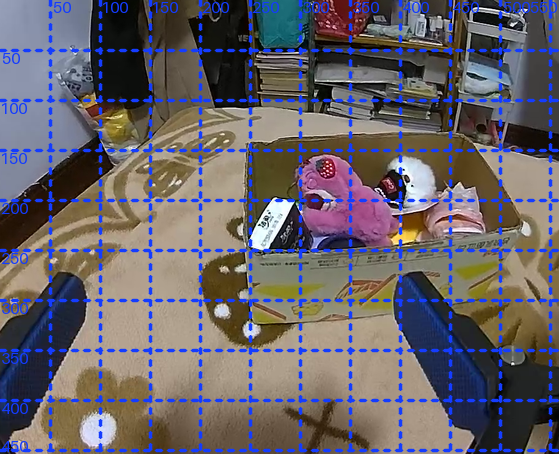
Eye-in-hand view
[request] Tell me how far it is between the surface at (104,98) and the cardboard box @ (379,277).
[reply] 111.4cm
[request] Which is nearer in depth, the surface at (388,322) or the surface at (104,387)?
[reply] The surface at (104,387)
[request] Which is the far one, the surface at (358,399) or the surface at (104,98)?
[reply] The surface at (104,98)
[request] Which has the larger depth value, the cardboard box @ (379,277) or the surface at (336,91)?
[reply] The surface at (336,91)
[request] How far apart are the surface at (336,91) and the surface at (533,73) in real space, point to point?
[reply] 84.4cm
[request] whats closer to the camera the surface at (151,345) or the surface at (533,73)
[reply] The surface at (151,345)
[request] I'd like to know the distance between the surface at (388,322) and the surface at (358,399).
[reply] 8.6cm
